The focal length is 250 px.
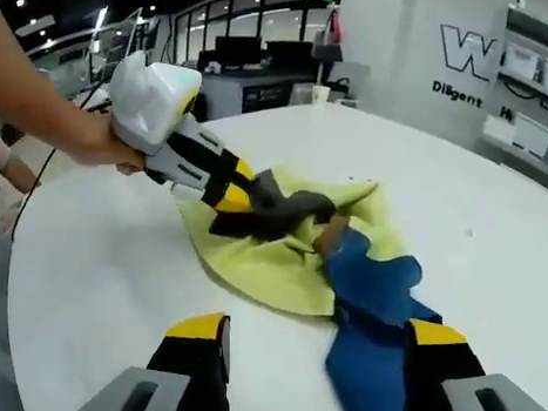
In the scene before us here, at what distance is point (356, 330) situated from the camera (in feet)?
0.587

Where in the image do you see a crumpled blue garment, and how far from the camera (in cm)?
(374, 317), 17.3 cm

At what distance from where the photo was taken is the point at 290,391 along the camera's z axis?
0.485 feet

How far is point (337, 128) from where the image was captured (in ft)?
2.236

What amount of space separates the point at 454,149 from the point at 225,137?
72.0 centimetres

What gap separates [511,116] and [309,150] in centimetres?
231.7

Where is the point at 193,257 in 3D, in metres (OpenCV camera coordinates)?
(-0.091, 0.057, 0.262)

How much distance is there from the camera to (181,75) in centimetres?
18.2

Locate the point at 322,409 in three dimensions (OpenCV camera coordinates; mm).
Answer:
(28, 149, 134)

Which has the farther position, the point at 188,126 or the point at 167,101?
the point at 188,126

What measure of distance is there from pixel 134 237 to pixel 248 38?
9.583ft

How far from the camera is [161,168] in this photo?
221mm

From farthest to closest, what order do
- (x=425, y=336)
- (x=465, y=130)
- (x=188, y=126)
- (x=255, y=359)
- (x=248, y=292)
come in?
(x=465, y=130), (x=188, y=126), (x=248, y=292), (x=255, y=359), (x=425, y=336)

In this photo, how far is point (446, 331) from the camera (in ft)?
0.237

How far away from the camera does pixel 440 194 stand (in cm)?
39.4

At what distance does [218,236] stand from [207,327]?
0.200m

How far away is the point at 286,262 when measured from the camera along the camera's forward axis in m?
0.254

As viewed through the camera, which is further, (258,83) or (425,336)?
(258,83)
